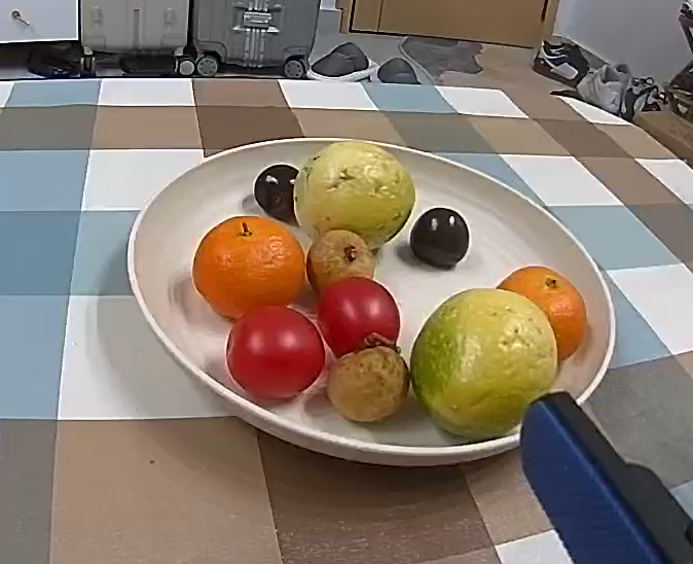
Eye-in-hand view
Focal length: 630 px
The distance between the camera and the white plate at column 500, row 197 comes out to 31.7cm.
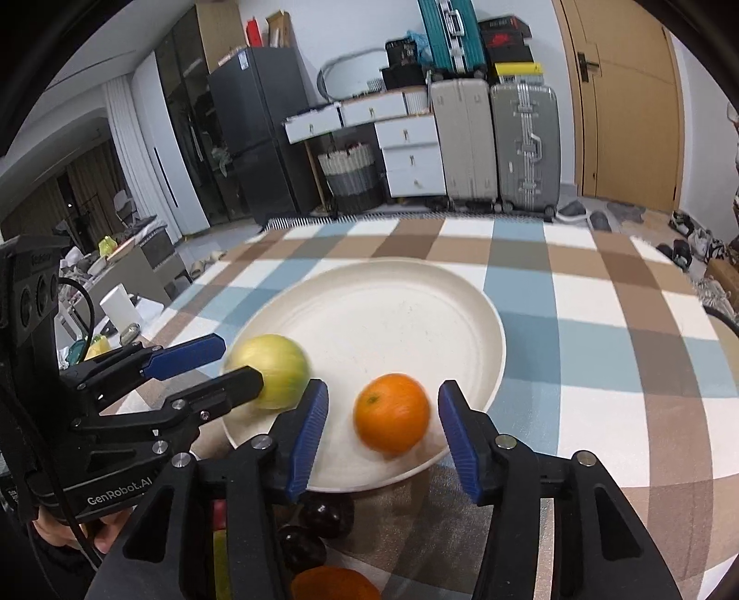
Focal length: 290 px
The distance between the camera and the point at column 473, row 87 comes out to 109.2cm.
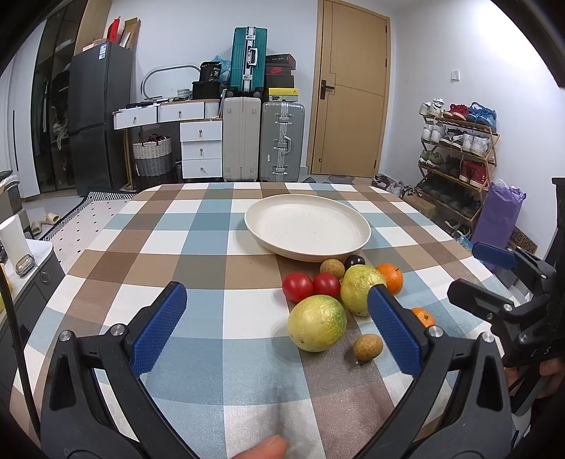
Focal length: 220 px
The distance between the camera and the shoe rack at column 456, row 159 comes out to 125.1cm.
